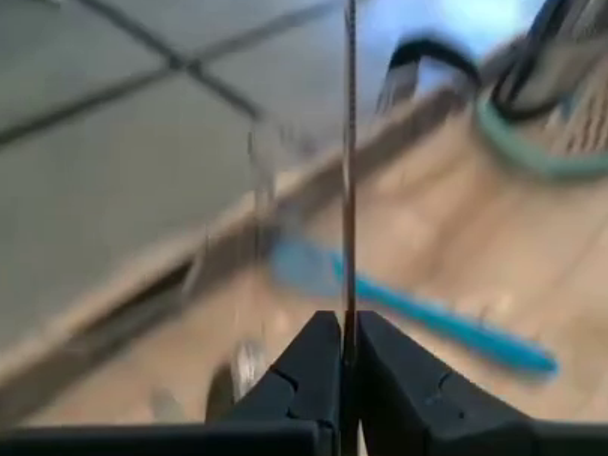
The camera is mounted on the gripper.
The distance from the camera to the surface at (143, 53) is 82.2in.
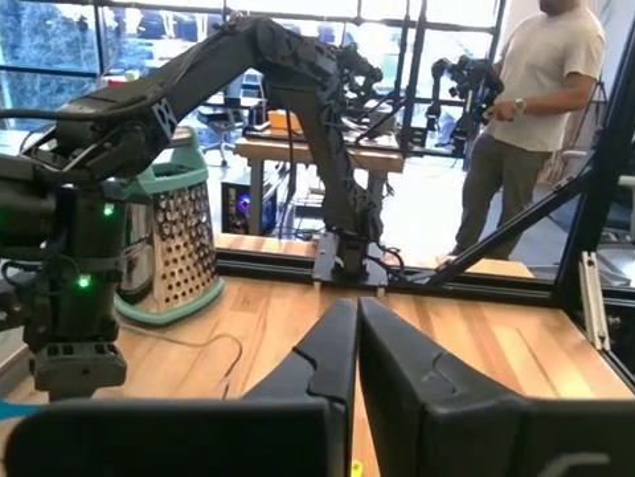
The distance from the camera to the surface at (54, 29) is 166.8in.
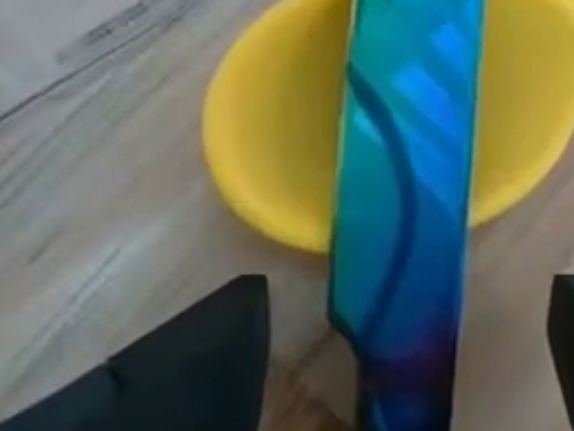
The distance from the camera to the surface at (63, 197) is 3.6in.
